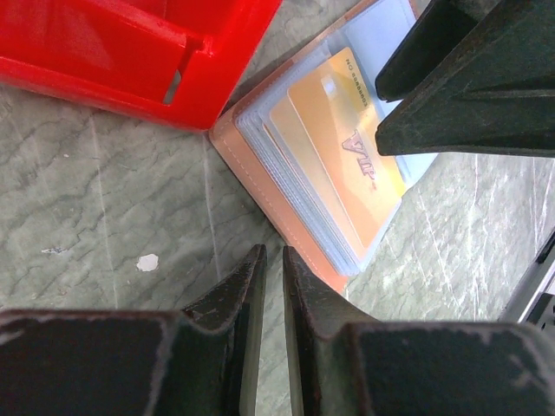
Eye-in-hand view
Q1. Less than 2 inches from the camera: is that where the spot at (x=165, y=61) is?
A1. no

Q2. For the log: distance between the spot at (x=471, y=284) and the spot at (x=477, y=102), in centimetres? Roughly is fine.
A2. 21 centimetres

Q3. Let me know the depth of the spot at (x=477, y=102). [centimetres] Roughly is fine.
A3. 12 centimetres

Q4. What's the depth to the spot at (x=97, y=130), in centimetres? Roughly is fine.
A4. 11 centimetres

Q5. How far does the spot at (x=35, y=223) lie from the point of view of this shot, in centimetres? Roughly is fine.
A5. 11 centimetres

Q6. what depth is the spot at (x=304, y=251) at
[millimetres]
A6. 155 millimetres

